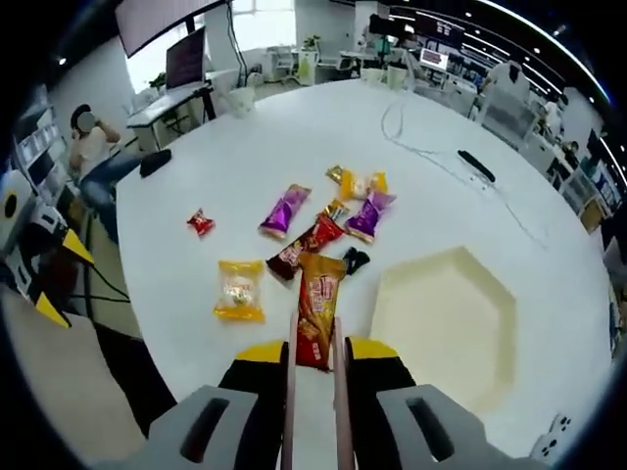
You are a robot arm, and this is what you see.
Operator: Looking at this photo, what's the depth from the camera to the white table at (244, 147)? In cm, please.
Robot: 38.7 cm
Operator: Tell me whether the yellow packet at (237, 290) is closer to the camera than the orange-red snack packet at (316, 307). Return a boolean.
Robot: false
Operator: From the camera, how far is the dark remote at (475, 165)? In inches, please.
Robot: 13.8 in
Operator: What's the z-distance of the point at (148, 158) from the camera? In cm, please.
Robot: 36.4 cm
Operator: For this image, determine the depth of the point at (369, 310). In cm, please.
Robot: 20.5 cm
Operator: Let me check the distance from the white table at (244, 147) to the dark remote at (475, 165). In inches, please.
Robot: 20.6 in
